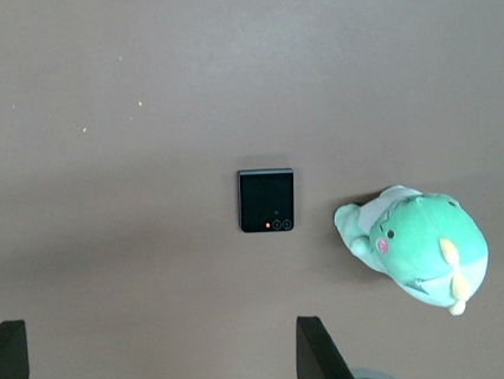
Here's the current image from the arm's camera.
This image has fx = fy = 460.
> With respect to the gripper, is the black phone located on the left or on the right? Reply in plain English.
Going by the photo, right.
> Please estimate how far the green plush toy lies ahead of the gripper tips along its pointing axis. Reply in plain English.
26.6 cm forward.
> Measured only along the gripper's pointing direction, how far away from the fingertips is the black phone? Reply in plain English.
It's 42.9 cm.
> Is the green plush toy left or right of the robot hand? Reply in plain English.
Right!
